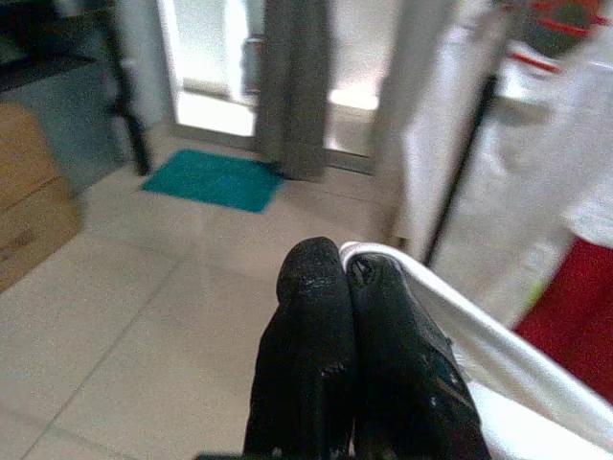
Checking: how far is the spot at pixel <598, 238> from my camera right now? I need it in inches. Around 18.8 inches.
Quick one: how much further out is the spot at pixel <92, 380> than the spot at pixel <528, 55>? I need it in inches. Around 14.4 inches.
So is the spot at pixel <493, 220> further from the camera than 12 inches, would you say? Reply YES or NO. YES.
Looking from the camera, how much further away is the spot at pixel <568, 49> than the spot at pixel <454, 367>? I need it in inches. Around 16.6 inches.
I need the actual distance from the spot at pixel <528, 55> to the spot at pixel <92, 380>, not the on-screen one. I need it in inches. Around 41.4 inches.
